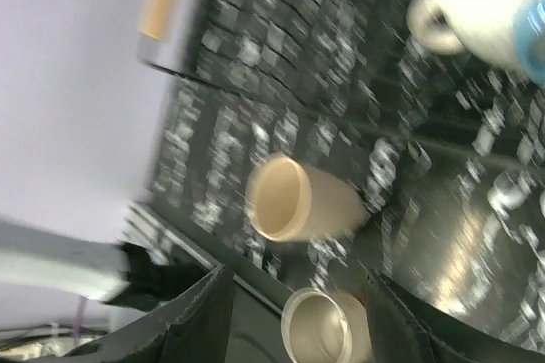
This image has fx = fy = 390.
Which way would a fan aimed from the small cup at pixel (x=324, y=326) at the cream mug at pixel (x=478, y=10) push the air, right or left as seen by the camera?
right
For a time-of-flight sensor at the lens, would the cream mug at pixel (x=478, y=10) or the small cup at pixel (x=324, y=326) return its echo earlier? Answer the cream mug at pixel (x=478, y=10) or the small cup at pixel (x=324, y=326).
the cream mug
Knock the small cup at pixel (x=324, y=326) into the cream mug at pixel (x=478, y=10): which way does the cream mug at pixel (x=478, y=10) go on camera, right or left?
right
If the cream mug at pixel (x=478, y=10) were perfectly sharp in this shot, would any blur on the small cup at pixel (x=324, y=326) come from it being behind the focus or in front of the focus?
behind the focus
